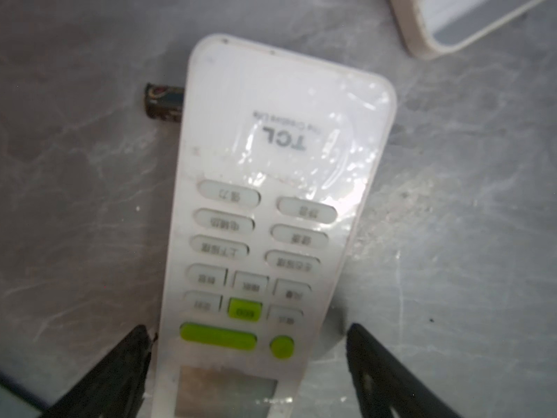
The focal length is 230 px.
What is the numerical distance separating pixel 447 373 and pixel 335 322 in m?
0.06

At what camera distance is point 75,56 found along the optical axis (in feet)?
0.23

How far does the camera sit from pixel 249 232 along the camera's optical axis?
0.07 metres

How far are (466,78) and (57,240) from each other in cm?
16.1

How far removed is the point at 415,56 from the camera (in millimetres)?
80

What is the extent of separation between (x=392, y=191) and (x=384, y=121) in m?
0.03

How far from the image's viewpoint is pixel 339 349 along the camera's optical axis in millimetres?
109

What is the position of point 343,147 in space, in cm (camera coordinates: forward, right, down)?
(6.7, 1.7, -1.6)

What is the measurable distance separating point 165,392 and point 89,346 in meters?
0.05

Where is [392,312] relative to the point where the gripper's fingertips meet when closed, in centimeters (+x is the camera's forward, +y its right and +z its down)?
(1.1, 6.0, -0.9)

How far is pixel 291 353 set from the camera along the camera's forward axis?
85 mm

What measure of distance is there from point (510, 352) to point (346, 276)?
77 mm

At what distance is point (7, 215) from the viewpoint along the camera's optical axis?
8.3 cm

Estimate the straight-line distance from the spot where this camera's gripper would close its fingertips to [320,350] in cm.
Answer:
3.5

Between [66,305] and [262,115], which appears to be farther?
[66,305]

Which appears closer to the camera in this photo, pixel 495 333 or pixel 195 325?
pixel 195 325

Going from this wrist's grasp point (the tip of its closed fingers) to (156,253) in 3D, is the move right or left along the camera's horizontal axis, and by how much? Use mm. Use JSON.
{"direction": "left", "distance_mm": 37}

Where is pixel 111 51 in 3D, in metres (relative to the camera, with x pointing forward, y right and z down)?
(0.072, -0.057, -0.051)

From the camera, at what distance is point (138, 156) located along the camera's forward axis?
0.267ft

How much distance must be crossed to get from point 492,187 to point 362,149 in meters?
0.06

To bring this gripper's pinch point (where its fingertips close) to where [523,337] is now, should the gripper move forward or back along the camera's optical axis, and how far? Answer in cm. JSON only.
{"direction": "forward", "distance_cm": 1.7}

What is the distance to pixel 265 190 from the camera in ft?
0.22

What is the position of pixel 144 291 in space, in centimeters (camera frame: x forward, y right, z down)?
(9.6, -5.8, 3.4)

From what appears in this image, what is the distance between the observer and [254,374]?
0.286ft

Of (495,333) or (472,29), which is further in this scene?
(495,333)
